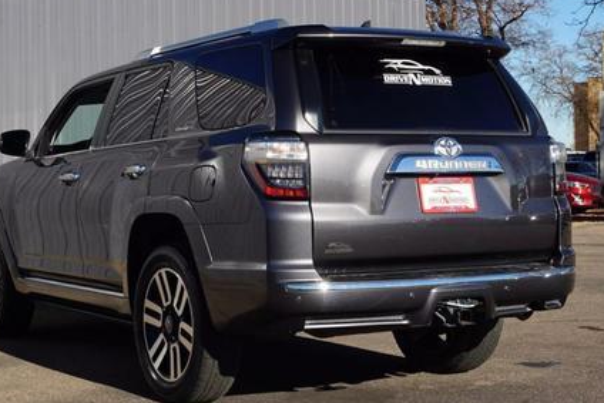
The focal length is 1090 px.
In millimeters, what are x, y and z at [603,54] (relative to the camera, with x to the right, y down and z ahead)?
(9298, -4537, 33918)

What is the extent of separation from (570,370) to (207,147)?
8.75 feet

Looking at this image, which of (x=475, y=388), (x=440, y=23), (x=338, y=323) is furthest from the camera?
(x=440, y=23)

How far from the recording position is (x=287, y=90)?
17.0ft

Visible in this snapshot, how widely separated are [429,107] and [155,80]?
175 cm

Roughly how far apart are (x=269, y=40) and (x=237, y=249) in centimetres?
106

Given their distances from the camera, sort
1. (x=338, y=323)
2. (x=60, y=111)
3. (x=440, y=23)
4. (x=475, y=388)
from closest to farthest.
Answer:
(x=338, y=323) < (x=475, y=388) < (x=60, y=111) < (x=440, y=23)

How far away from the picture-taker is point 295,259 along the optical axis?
4.93 metres

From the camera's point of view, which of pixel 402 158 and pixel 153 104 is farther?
pixel 153 104

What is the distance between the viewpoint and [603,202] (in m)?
24.3

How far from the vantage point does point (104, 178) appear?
643cm

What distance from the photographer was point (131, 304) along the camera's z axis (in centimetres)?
611

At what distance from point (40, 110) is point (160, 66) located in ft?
16.2

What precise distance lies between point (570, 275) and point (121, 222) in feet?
8.04

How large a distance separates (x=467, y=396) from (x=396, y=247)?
117 cm

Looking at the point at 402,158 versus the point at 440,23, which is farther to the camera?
the point at 440,23

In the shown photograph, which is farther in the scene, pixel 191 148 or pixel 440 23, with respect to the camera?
pixel 440 23

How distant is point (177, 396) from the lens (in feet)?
18.3

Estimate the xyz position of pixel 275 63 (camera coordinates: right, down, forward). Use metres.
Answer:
(-0.13, -0.67, 5.26)

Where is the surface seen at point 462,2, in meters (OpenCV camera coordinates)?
(5.67, -7.07, 38.64)

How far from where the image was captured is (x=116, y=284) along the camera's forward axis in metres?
6.31

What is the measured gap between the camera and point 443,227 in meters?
5.23

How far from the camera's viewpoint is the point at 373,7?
51.8 feet
